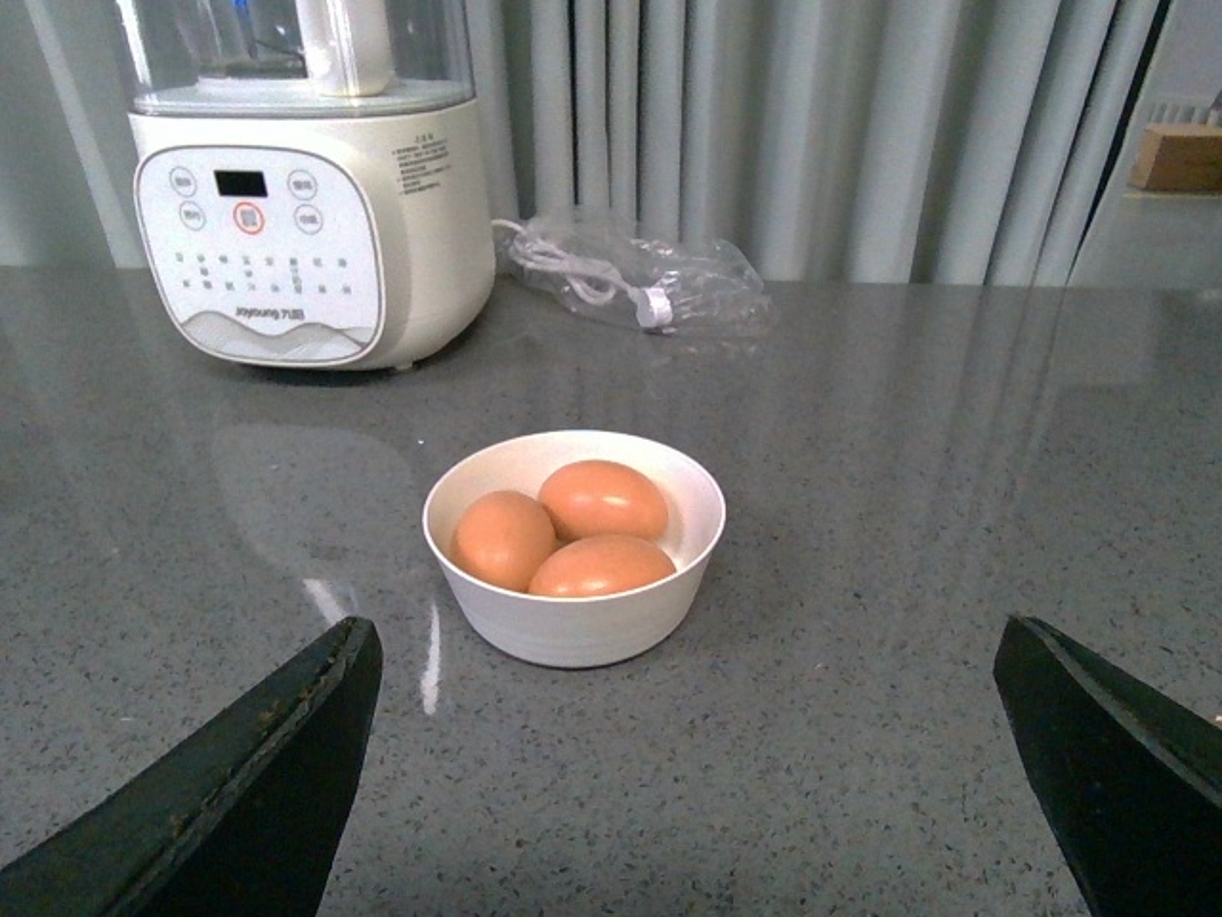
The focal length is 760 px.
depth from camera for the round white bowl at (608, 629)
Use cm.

27.0 centimetres

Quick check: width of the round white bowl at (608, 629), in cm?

11.5 centimetres

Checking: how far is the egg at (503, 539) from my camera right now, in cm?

29.4 centimetres

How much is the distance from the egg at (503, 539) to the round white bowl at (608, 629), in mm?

56 millimetres

